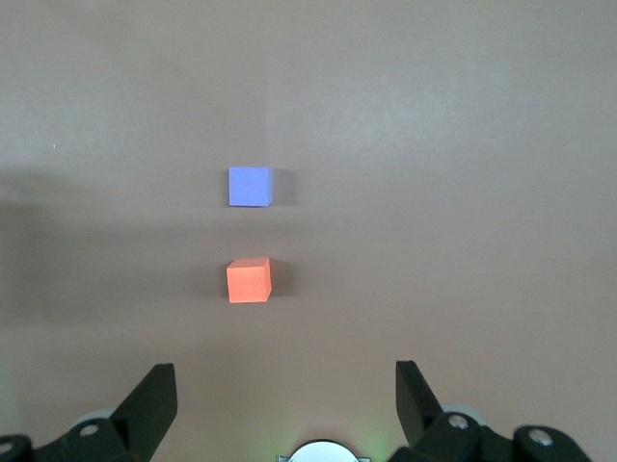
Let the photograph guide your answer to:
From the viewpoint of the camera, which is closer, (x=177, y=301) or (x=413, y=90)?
(x=413, y=90)

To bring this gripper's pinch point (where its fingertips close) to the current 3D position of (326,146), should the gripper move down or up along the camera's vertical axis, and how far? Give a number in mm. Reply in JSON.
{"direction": "up", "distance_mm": 204}

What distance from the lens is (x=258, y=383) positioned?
0.717m

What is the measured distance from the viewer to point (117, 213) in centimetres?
66.6

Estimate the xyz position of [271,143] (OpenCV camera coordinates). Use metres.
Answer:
(-0.067, -0.150, 0.632)

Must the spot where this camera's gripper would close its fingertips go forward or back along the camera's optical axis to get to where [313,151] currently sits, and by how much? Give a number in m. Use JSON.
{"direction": "forward", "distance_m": 0.467}

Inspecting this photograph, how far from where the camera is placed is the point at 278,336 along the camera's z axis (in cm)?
69.7

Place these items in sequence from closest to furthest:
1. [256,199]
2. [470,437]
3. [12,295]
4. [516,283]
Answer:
[470,437]
[256,199]
[516,283]
[12,295]

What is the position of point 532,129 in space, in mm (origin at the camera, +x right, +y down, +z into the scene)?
(365, -170, 610)

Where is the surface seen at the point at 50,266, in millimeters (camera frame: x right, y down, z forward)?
(-485, 63, 689)

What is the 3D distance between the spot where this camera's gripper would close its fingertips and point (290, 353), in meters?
0.565

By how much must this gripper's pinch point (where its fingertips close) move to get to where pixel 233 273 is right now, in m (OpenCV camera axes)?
(-0.116, 0.008, 0.448)

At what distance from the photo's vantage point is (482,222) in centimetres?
64.2

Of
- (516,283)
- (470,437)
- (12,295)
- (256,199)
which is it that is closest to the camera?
(470,437)

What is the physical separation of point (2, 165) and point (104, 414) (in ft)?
1.687

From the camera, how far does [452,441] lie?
9.6 centimetres

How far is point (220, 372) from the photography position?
716mm

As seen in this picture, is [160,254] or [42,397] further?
[42,397]

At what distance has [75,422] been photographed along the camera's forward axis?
29.52 inches

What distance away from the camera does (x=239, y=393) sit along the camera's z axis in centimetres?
72.2

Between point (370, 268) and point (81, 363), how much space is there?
1.940 feet

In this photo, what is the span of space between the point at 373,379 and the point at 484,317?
0.235m

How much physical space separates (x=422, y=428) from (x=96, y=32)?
0.741m

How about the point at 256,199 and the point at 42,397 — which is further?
the point at 42,397

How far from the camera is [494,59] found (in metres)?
0.592

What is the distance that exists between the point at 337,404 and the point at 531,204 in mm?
508

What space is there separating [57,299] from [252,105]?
0.518 meters
